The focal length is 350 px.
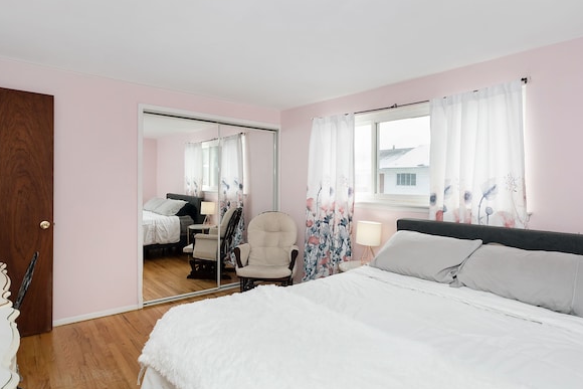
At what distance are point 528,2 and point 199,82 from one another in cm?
290

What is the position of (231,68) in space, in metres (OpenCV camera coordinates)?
(-0.55, -1.16, 3.24)

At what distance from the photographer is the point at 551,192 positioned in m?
2.59

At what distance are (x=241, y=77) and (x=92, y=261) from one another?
7.77 ft

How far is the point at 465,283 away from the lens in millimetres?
2442

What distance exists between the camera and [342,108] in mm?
4169

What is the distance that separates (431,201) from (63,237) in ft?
11.5

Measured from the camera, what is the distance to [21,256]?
3.10 meters

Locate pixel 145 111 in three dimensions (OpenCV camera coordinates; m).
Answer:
(-1.59, -0.91, 3.84)

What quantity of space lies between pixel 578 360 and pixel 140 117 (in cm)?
396

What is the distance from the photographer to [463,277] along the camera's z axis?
2461mm

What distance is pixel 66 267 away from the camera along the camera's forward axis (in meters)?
3.41

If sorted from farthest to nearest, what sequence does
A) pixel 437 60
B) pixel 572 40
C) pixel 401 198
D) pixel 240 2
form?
1. pixel 401 198
2. pixel 437 60
3. pixel 572 40
4. pixel 240 2

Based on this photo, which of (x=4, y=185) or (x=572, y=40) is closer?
(x=572, y=40)

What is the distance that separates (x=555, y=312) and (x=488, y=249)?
0.58m

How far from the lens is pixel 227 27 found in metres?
2.38

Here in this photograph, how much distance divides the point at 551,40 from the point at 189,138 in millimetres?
3626

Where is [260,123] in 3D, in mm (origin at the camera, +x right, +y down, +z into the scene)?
(-416, -973, 4773)

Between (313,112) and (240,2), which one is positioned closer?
(240,2)

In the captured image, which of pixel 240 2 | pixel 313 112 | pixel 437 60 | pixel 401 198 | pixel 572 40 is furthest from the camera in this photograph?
pixel 313 112

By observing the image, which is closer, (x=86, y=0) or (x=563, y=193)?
(x=86, y=0)

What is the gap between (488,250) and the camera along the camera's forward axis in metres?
2.49

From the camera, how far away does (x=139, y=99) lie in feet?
12.4
